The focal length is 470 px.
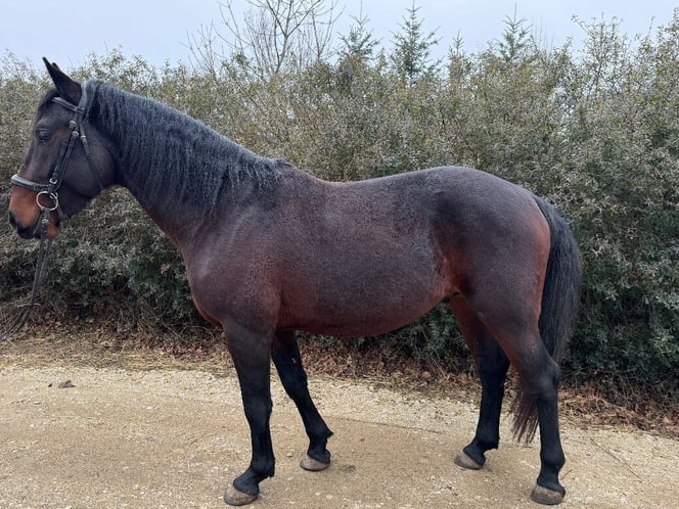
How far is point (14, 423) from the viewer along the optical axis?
327 centimetres

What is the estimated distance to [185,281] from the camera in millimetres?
5208

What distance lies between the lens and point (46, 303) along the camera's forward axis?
581 cm

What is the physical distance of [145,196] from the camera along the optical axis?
2.47 meters

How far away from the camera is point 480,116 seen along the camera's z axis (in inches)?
170

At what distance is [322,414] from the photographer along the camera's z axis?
12.1 feet

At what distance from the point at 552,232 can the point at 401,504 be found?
1659 mm

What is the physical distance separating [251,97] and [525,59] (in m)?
3.41

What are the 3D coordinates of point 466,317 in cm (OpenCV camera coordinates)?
(77, 38, 286)

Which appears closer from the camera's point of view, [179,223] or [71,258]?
[179,223]

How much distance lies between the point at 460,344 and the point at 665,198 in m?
2.04

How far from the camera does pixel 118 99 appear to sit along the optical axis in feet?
7.85

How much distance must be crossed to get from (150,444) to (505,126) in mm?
3810

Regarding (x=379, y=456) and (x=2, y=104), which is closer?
(x=379, y=456)

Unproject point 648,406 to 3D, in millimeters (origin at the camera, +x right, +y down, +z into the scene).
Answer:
(2510, 1234, 3873)

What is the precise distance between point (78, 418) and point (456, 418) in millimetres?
2868

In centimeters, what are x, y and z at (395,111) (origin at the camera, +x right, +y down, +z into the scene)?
(53, -137, 455)

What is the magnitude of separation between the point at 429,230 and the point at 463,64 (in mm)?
3884

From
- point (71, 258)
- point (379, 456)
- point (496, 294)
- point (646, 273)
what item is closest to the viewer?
point (496, 294)

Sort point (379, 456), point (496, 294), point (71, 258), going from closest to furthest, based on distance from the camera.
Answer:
1. point (496, 294)
2. point (379, 456)
3. point (71, 258)

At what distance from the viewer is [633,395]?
3953 mm

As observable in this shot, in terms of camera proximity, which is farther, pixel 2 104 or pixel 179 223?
pixel 2 104

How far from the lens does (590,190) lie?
3.77 meters
